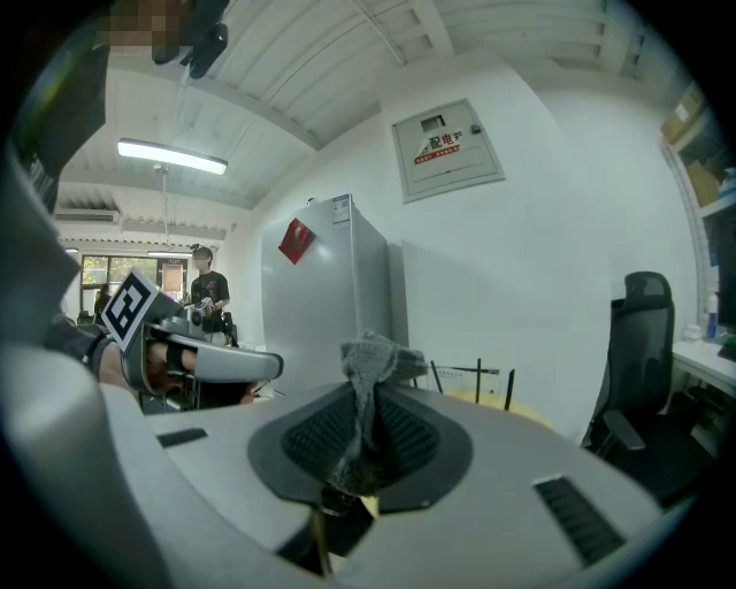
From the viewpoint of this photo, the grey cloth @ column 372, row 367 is 0.3 ft away.
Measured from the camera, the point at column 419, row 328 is 2.6 ft away.
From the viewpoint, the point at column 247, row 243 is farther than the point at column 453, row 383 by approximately 6.0 ft.
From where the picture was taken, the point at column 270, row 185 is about 7.2 ft away.
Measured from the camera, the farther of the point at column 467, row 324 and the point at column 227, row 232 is the point at column 227, row 232.
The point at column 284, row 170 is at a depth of 6.4 ft.
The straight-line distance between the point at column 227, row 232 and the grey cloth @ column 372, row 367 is 16.1 ft.
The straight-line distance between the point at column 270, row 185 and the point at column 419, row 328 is 9.4 ft.
